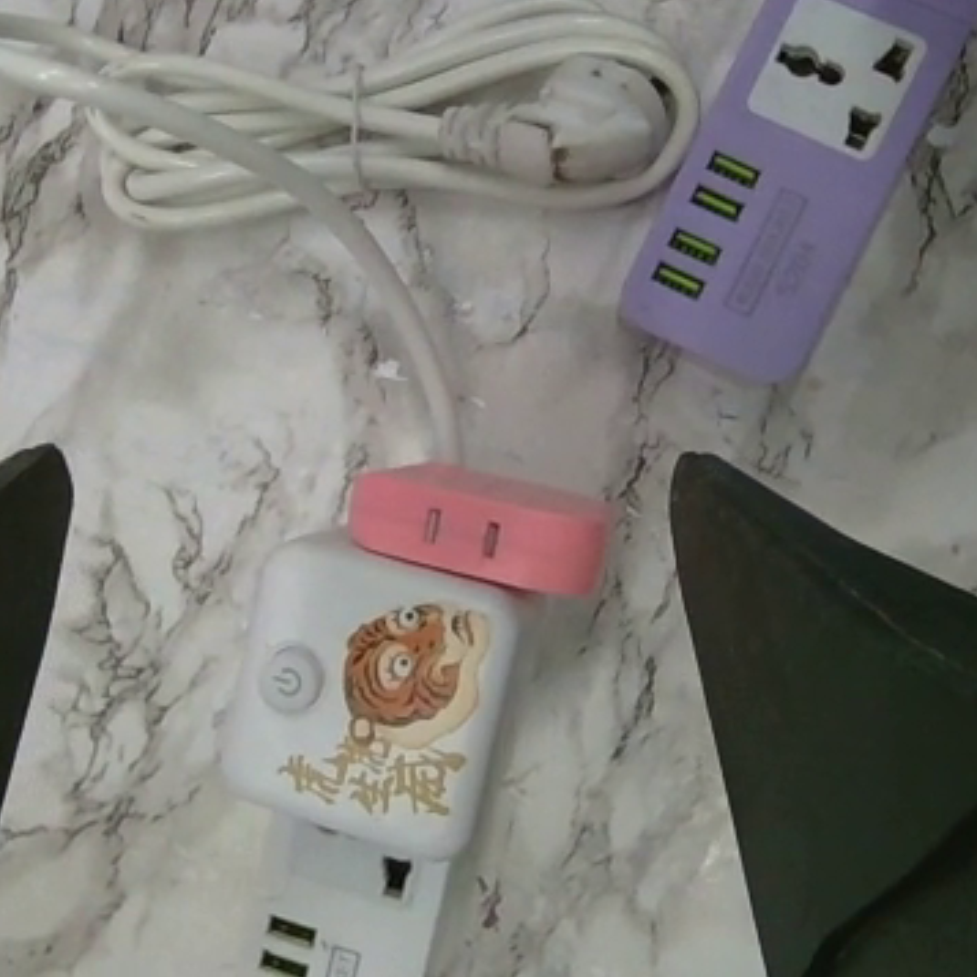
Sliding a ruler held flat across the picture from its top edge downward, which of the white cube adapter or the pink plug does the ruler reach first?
the pink plug
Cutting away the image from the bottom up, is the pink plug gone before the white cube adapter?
no
